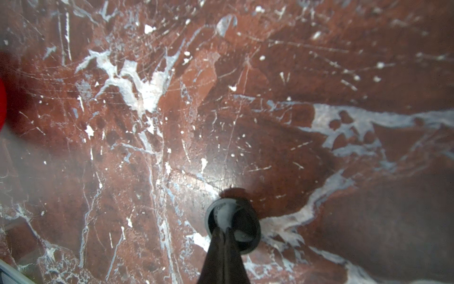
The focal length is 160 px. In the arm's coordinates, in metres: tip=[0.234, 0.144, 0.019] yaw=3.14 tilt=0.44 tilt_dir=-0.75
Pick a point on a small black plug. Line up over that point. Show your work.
Small black plug: at (248, 221)
Spot straight below the gripper: (228, 223)
Offset right in the picture ≈ 0.013 m
Offset up in the picture ≈ 0.003 m
Picture right, in the arm's axes = (cos(yaw), sin(yaw)) = (cos(3.14), sin(3.14)) = (-1.000, 0.002)
Picture up, in the arm's axes = (-sin(yaw), cos(yaw)) = (-0.002, -1.000)
Move = offset right × picture right + offset up × picture up = 0.013 × (-1.000, 0.002) + 0.003 × (-0.002, -1.000) = (-0.013, -0.003) m
New position = tip + move = (0.234, 0.144) + (-0.013, -0.003) = (0.221, 0.141) m
Distance to move = √((-0.013)² + (-0.003)²) = 0.013 m
Lined up before the move (within 0.02 m)? 0.013 < 0.02, so yes
